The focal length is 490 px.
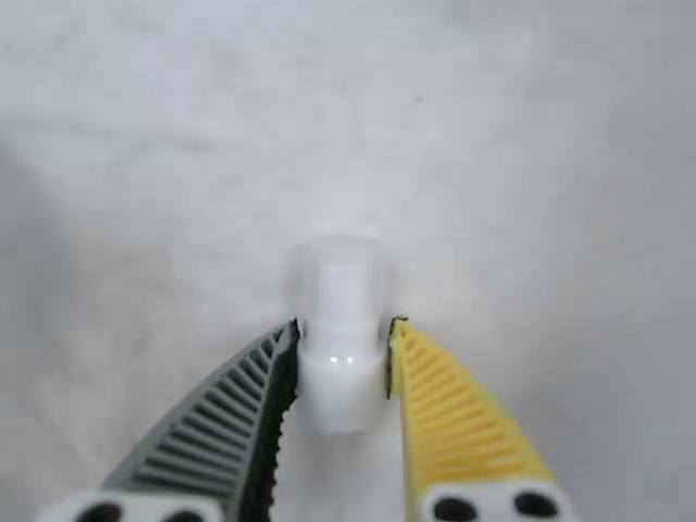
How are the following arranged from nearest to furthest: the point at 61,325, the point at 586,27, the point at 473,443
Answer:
the point at 473,443
the point at 586,27
the point at 61,325

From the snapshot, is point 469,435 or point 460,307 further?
point 460,307

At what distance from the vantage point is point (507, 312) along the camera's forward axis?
0.440 feet

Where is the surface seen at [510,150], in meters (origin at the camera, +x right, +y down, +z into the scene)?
(0.040, -0.028, 0.123)

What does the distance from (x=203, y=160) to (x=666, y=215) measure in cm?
11.9

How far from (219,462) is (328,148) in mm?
77

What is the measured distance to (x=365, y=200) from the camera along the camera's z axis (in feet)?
0.418

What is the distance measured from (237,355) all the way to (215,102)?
0.062 meters

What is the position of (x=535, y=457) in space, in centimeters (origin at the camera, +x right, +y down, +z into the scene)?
(3.3, 3.4, 8.7)

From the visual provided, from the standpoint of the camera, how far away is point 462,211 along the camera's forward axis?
0.127m

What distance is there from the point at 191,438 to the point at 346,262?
0.163ft

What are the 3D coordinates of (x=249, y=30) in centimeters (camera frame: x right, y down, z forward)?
(-2.4, -5.5, 11.7)

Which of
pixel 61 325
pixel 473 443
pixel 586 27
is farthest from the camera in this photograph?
pixel 61 325

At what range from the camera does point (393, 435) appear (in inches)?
5.75

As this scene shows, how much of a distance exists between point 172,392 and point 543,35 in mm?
136

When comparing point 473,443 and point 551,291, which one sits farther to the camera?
point 551,291

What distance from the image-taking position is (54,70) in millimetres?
121

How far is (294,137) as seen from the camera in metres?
0.124

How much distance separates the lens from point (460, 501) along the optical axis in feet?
0.253

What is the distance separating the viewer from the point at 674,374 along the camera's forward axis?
13.7 cm

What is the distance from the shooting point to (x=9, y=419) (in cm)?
14.9

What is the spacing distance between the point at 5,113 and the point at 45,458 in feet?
0.338

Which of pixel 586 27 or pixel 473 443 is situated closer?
pixel 473 443
